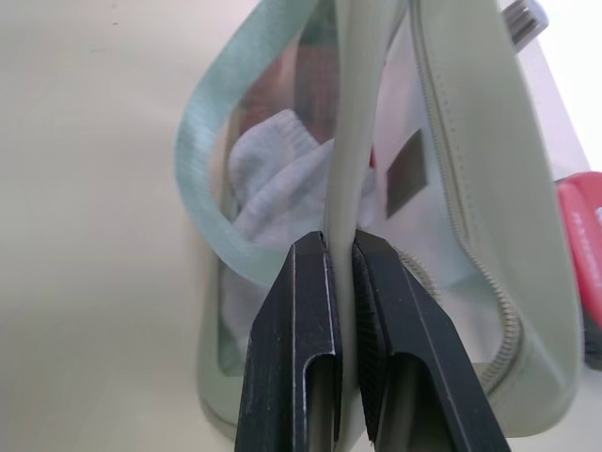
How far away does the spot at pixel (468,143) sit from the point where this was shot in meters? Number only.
0.110
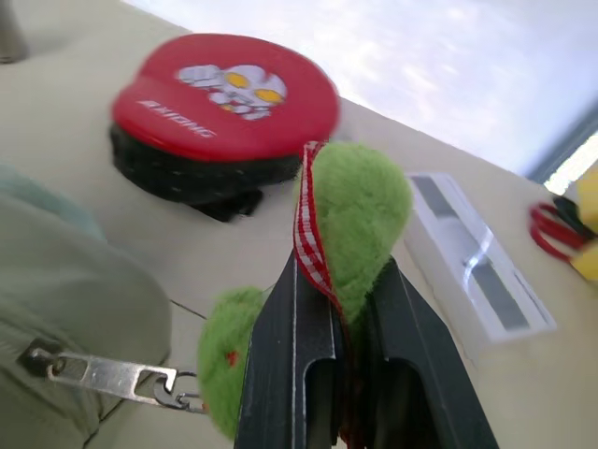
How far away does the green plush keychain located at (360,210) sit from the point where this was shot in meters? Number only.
0.070
